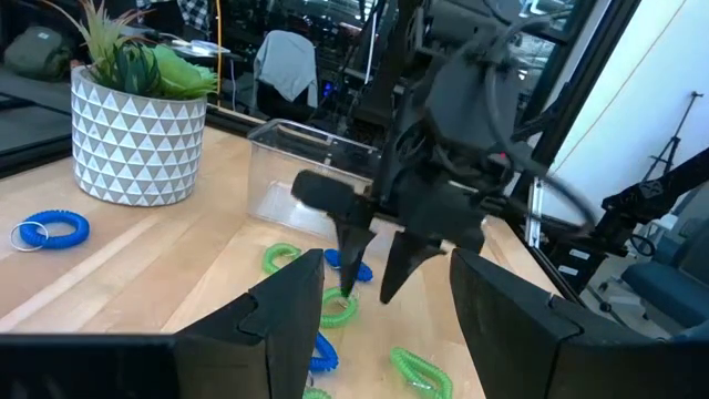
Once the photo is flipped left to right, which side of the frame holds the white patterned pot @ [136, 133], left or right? right
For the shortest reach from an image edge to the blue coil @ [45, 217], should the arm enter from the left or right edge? left
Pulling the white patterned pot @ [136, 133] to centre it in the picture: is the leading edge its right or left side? right
